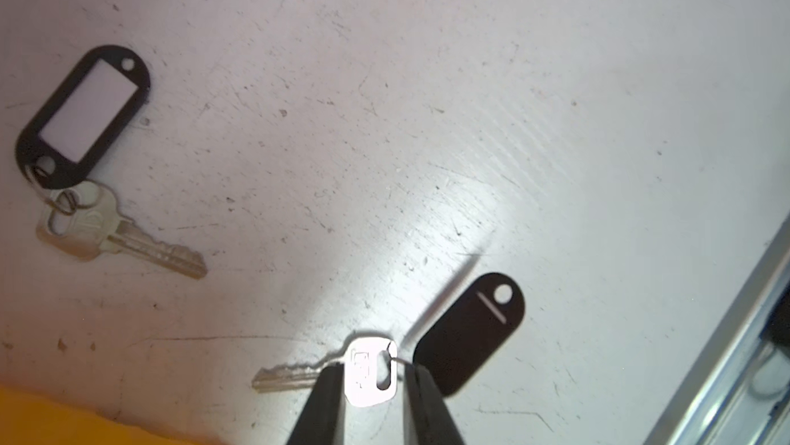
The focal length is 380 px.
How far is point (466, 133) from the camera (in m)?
0.146
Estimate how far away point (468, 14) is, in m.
0.143
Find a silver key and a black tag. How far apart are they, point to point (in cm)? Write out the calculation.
Silver key: pixel (370, 370), depth ≈ 14.5 cm
Black tag: pixel (470, 332), depth ≈ 15.2 cm
Difference in the image plane ≈ 4.1 cm
Depth difference = 15.2 - 14.5 = 0.7 cm
Distance = √(difference in the image plane² + depth difference²) = √(4.1² + 0.7²) = 4.2 cm
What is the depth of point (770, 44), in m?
0.167
